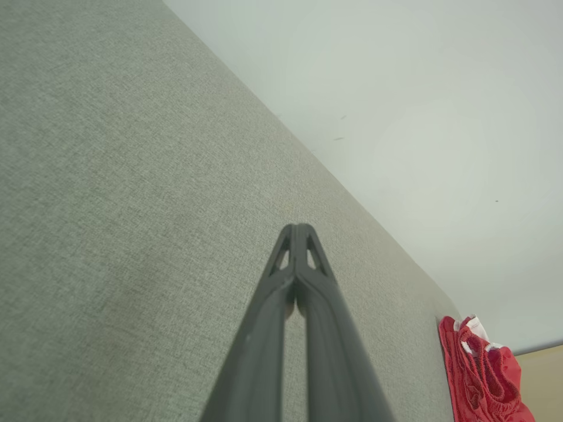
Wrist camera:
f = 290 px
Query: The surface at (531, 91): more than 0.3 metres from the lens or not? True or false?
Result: True.
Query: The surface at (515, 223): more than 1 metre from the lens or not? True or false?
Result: False.
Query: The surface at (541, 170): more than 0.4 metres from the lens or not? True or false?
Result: True.
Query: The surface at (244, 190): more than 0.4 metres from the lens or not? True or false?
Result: False.
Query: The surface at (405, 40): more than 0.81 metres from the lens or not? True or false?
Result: False.
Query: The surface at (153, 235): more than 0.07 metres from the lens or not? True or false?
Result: True.
